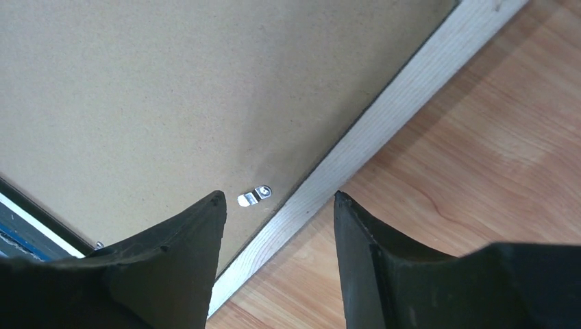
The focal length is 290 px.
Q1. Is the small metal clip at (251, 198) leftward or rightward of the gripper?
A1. Left

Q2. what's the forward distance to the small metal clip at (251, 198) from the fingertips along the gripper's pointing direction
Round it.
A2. Around 0.02 metres

